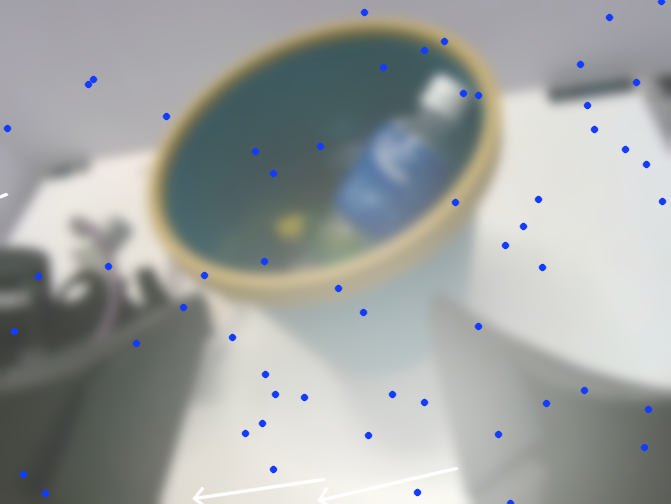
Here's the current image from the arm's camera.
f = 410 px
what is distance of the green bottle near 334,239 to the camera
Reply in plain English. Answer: I'd say 30.2 cm.
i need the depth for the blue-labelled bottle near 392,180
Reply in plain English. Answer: 27.4 cm or so.
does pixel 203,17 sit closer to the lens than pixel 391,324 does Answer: no
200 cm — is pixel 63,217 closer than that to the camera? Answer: yes
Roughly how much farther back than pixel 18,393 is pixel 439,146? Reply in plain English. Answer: Roughly 21.5 cm.
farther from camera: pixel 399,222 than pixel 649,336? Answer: no
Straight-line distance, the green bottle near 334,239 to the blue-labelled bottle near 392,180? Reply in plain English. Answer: Close to 6.1 cm.
